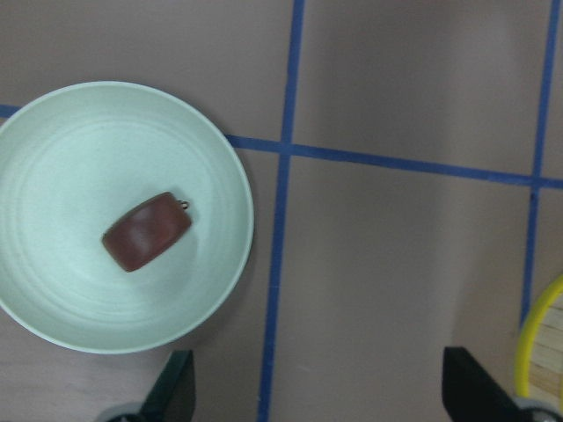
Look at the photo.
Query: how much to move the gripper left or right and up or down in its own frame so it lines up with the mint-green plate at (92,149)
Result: left: 16.0 cm and up: 9.0 cm
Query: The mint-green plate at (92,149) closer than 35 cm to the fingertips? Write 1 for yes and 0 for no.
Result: 1
